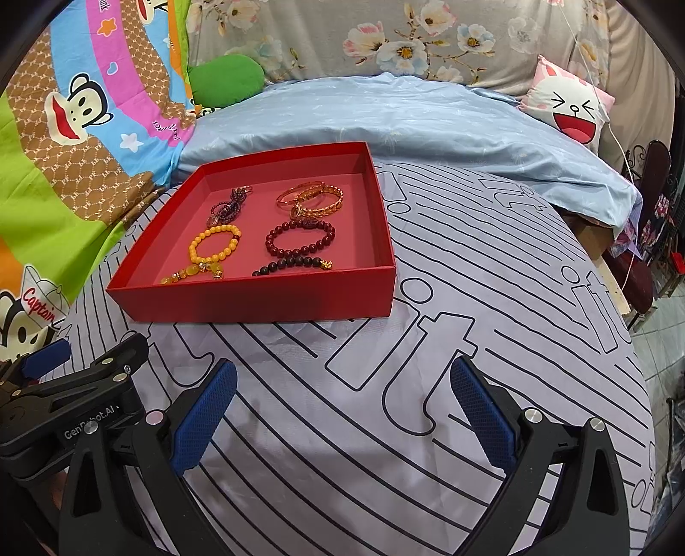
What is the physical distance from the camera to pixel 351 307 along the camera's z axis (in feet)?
0.58

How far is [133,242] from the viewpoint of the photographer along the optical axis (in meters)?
0.29

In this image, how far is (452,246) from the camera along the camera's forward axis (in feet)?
0.77

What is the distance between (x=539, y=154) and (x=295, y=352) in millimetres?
568

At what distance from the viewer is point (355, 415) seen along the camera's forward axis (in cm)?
14.6

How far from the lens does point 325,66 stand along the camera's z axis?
0.85 metres

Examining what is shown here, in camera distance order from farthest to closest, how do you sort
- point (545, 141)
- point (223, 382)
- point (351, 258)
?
point (545, 141) → point (351, 258) → point (223, 382)

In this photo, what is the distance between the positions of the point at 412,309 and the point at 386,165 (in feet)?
0.84

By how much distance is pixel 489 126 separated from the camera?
0.45 m

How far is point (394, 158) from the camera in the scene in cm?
42.9

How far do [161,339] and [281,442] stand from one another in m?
0.14

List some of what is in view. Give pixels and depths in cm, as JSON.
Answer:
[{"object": "blue quilt", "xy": [407, 124], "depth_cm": 41.0}]

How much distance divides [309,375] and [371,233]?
0.483 feet

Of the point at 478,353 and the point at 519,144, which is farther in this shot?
the point at 519,144

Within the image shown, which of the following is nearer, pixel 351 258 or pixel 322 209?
pixel 351 258

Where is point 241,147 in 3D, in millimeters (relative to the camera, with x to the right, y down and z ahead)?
(-195, -268, 429)

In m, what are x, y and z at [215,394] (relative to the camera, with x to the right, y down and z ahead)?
(-0.047, 0.039, 0.084)

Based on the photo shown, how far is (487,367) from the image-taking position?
15.5 centimetres
